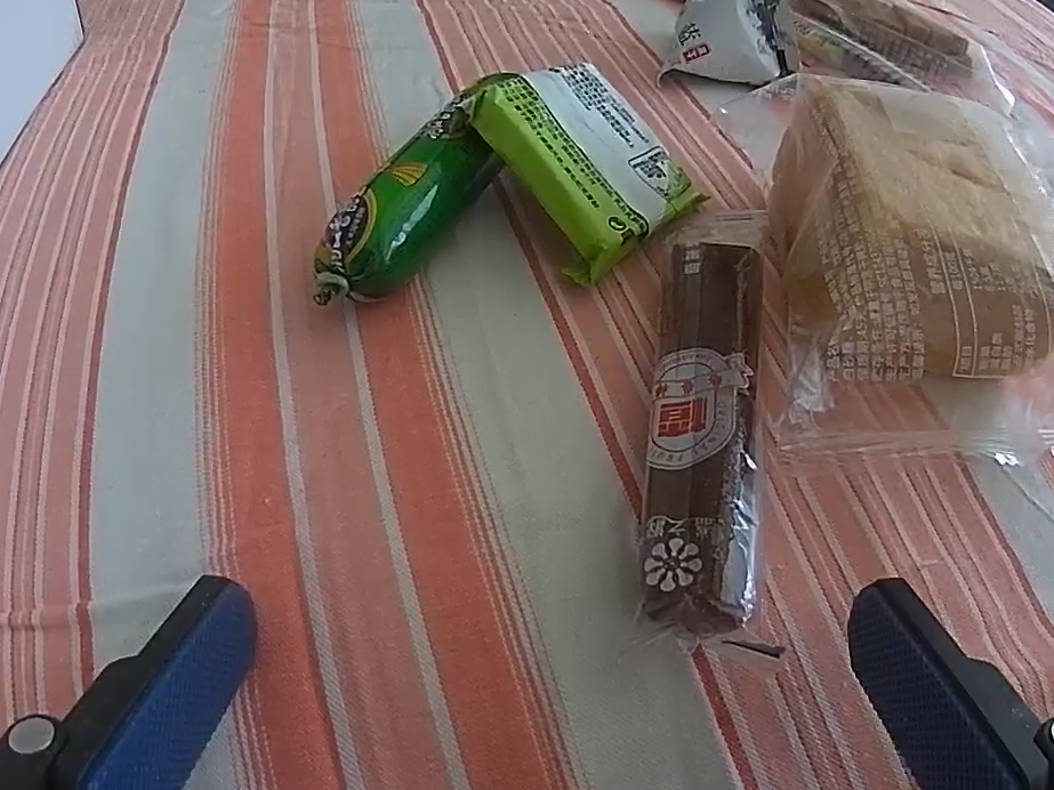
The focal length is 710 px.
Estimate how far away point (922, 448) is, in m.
0.14
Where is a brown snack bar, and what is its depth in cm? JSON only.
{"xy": [700, 515], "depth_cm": 11.3}
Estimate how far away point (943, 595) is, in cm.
12.3
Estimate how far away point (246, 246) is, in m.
0.16
